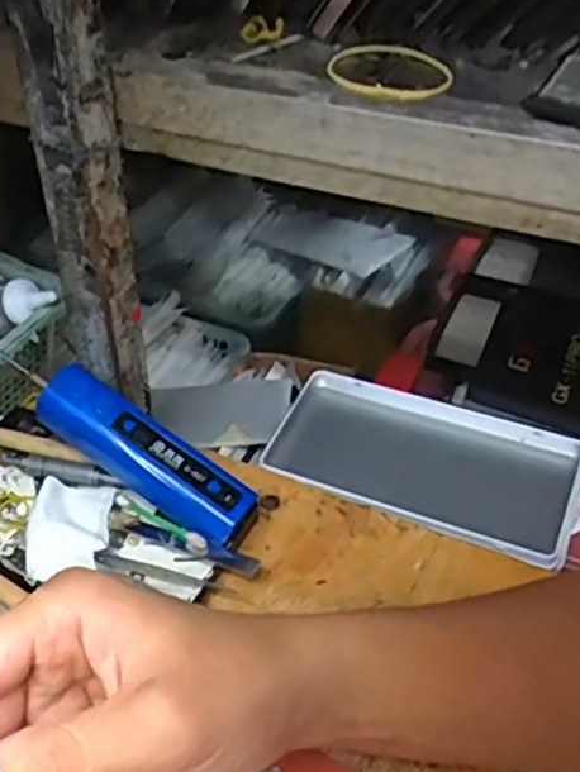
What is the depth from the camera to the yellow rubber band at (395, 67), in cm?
34.2
